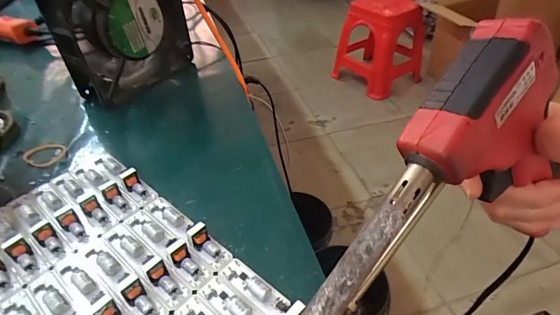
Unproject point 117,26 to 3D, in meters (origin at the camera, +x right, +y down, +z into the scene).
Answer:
(-0.149, -0.120, 0.334)

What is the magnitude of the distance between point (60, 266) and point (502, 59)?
0.26 metres

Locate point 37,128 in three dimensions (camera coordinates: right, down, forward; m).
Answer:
(-0.223, -0.027, 0.337)

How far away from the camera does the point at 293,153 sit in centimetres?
154.1

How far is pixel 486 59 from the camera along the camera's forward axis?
0.537 ft

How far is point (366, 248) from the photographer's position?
0.15 m

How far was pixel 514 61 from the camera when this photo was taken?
0.526ft

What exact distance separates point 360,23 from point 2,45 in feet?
5.12

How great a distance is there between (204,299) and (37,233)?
4.50 inches

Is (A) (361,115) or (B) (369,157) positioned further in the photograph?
(A) (361,115)

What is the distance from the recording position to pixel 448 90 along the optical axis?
0.541 ft

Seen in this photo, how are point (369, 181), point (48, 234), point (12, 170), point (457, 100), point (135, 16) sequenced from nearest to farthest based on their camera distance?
point (457, 100), point (48, 234), point (12, 170), point (135, 16), point (369, 181)

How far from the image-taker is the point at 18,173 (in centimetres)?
28.6

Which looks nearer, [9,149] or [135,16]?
[9,149]

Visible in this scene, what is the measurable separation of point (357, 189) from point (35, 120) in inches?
42.33

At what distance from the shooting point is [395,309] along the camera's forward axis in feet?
3.13

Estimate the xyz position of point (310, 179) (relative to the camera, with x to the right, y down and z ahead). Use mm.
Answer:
(108, 77, 1281)

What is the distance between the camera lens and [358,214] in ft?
3.98

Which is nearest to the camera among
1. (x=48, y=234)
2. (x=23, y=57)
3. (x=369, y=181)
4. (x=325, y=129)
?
(x=48, y=234)

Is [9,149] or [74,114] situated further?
[74,114]

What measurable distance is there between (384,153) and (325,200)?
0.33 meters

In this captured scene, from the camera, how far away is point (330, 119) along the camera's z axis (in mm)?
1655

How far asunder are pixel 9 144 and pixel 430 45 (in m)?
1.82
